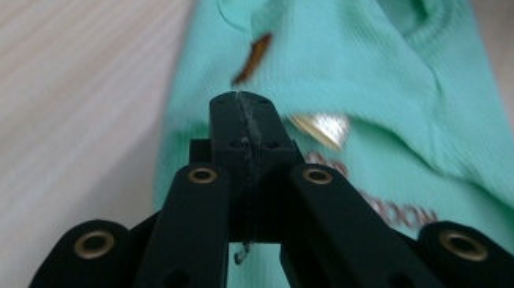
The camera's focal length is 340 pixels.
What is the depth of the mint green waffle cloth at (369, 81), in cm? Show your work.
True span: about 16.1 cm
Edge pixels: (185, 48), (502, 106)
Span in the image = sqrt((502 - 185)^2 + (106 - 48)^2) = 322 px
Distance = focal length * true span / span in the image = 340 * 16.1 / 322 = 17.0 cm
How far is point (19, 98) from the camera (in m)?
0.15
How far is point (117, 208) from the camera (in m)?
0.14
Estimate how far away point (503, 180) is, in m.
0.15
